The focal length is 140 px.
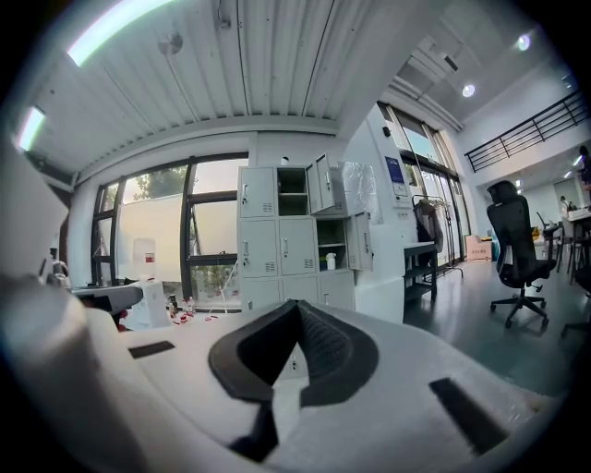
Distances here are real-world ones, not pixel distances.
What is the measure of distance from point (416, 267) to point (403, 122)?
368.5cm

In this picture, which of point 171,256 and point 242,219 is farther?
point 171,256

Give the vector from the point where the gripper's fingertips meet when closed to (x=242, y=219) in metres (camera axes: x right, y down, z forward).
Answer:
(-0.405, -0.157, 0.912)

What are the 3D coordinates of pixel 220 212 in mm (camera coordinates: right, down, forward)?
(-1036, -287, 1749)

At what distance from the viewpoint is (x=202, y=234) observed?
66.26 inches

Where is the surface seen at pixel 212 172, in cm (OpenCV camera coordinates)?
(-123.0, -89.5, 177.9)

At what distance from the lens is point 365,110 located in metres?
1.22

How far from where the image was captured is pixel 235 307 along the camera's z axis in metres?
1.56

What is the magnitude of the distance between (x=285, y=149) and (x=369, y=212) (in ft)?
4.22

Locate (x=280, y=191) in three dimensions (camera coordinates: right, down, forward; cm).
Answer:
(-13.9, -35.6, 116.4)

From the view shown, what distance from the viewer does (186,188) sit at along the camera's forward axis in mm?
1613

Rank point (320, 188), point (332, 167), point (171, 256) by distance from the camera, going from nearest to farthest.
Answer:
point (320, 188) → point (332, 167) → point (171, 256)

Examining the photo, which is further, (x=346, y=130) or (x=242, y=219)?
(x=346, y=130)

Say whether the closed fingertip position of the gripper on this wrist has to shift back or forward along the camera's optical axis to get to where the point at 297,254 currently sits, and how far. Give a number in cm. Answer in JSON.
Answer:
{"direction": "forward", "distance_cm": 94.2}

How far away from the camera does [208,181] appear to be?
175.2cm

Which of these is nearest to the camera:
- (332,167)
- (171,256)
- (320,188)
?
(320,188)

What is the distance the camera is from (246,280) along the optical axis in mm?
964

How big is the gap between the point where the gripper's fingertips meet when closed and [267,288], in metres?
0.97

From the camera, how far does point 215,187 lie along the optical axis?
5.764 ft

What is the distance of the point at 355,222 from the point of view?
3.332ft

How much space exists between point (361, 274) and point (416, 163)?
10.578ft

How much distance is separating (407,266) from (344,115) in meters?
2.20

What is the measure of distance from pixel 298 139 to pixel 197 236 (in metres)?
1.92

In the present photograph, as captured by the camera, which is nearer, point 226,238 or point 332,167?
point 332,167

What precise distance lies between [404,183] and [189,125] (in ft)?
11.06

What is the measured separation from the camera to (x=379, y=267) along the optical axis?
1.06m

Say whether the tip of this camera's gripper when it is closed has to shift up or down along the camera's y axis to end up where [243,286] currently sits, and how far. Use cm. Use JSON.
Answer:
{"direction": "down", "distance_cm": 34.3}
